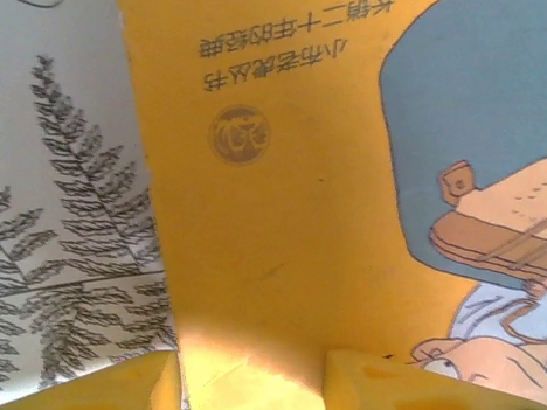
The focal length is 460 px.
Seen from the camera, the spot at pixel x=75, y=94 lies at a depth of 0.079 meters.
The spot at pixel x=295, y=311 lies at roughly 0.092 meters from the camera.
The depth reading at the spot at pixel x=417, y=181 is 0.091 meters.
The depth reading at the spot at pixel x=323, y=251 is 0.089 meters.
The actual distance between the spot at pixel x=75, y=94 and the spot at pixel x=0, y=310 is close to 0.044 meters.
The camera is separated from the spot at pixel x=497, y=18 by 0.085 meters.
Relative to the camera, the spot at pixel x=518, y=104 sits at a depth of 0.093 meters.
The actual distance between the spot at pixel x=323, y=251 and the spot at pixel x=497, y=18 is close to 0.054 meters.
